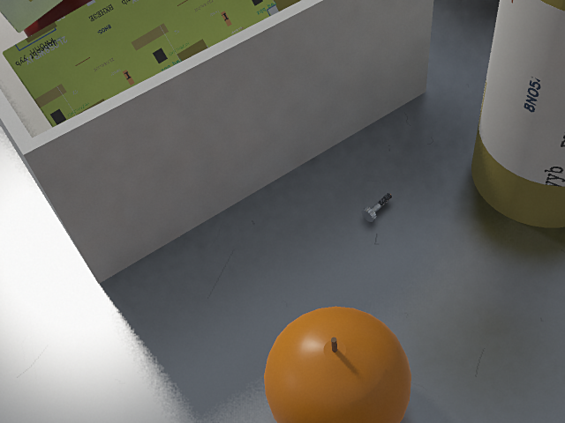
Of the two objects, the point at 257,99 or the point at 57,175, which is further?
the point at 257,99

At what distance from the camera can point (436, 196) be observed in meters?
0.457

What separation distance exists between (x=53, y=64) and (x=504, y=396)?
0.301 m

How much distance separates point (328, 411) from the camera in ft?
1.054

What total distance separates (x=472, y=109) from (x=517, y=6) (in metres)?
0.162

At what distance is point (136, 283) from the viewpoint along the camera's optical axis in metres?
0.439

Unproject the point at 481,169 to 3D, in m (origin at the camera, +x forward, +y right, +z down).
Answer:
(0.441, 0.121, -0.026)

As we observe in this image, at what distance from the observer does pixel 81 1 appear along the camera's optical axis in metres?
0.526

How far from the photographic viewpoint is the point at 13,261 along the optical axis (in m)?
0.458

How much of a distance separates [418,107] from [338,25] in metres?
0.114

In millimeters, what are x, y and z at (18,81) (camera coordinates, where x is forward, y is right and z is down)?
(557, -203, -100)

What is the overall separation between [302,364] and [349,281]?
0.346 feet

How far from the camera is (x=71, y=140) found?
357mm

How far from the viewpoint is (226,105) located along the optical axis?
40.4cm

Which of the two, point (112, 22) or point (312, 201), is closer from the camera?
point (112, 22)

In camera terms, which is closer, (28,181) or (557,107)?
(557,107)

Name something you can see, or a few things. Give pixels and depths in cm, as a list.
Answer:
- bolt (372, 211): 44.3 cm

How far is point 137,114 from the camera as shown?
1.216ft
